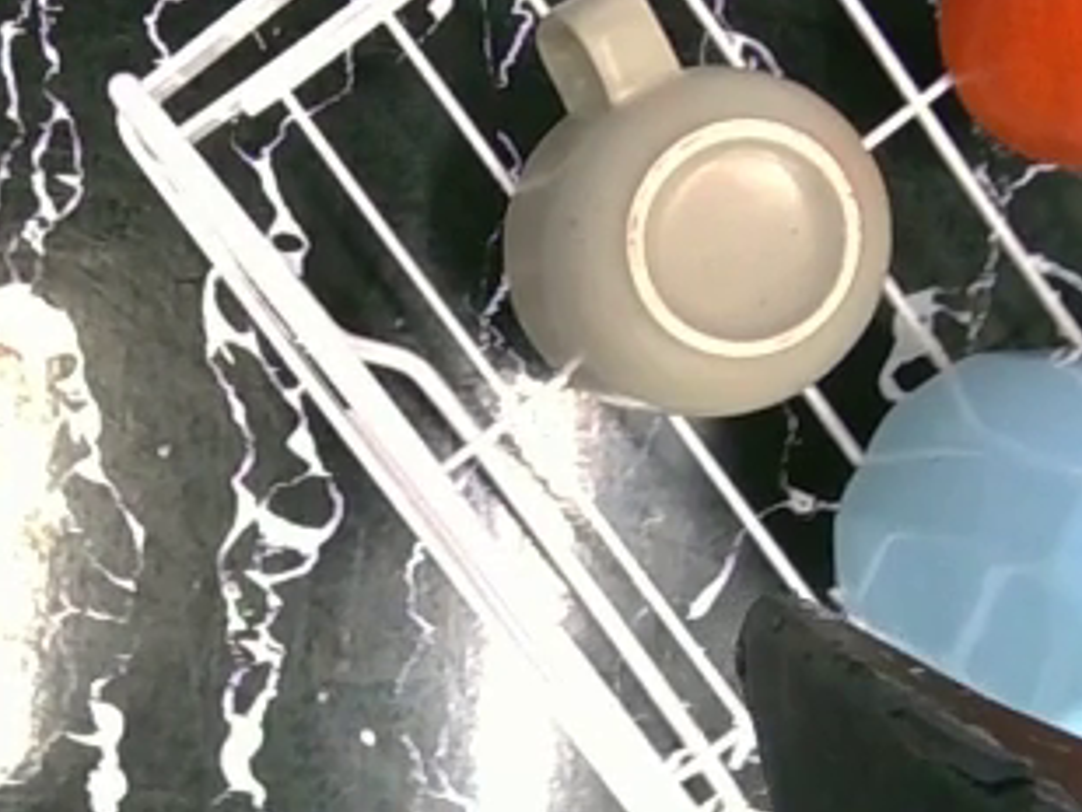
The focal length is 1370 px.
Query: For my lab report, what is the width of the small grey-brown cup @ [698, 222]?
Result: 6.7 centimeters.
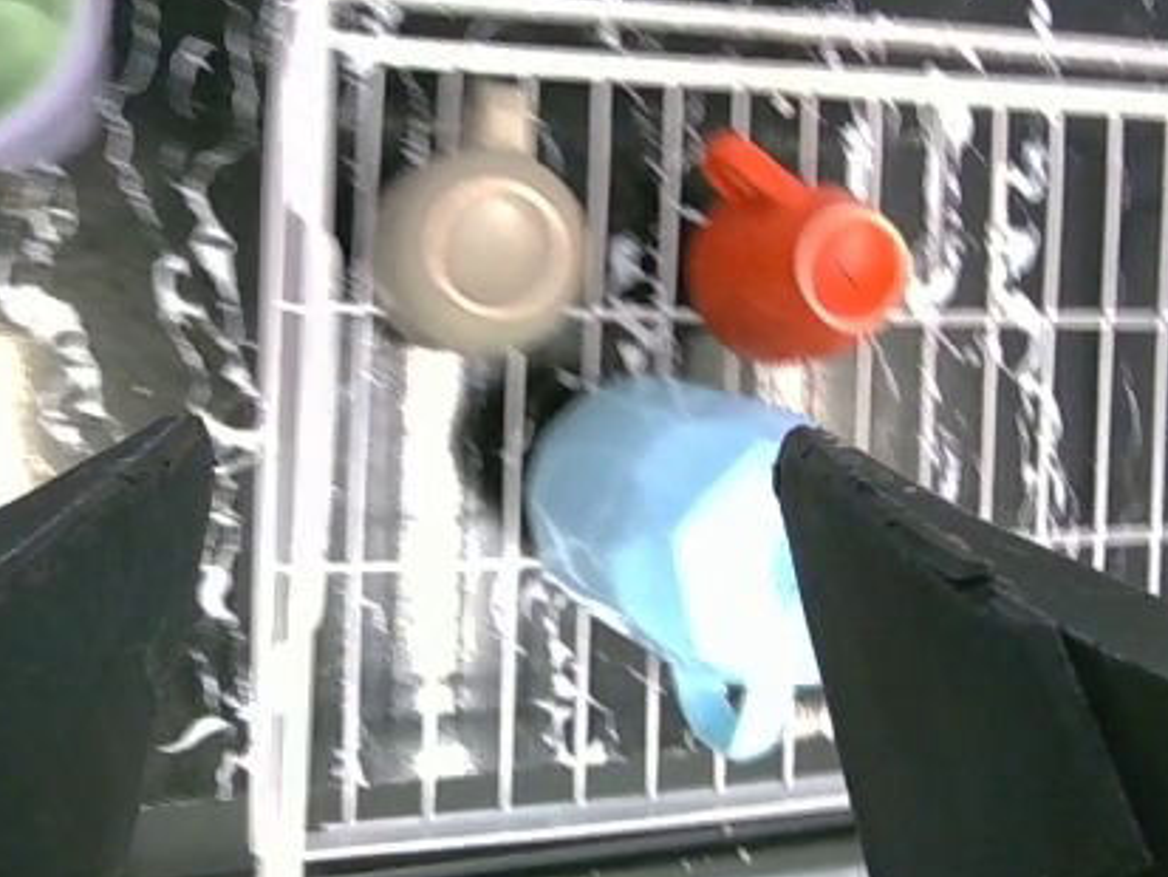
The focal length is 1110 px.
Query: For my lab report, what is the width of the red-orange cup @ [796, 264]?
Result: 6.7 centimeters.
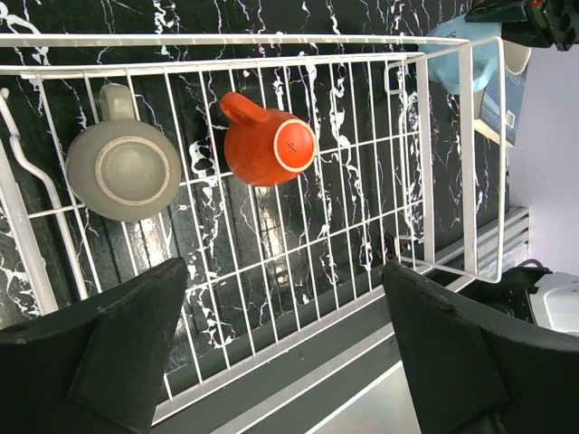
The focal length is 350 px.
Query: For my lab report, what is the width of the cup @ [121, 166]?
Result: 5.9 centimeters.
